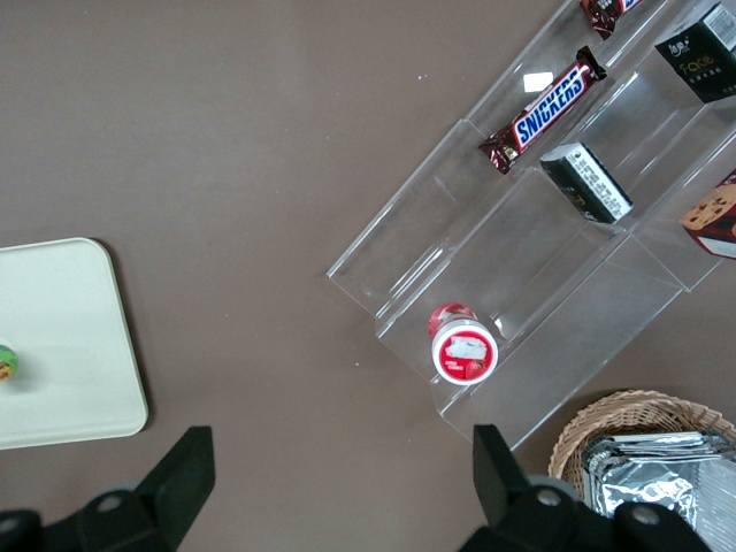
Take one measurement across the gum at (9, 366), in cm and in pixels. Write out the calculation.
Actual span ≈ 3.7 cm
Edges: (9, 349), (9, 377)
Span in the image = 377 - 349 = 28 px
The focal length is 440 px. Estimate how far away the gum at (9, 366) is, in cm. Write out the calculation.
Depth = focal length · actual span / span in the image = 440 · 3.7 / 28 = 58.1 cm
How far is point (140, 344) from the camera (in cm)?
57.1
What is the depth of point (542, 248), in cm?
45.7
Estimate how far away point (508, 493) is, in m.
0.10
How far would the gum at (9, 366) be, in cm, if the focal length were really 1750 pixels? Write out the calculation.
Depth = focal length · actual span / span in the image = 1750 · 3.7 / 28 = 231.2 cm
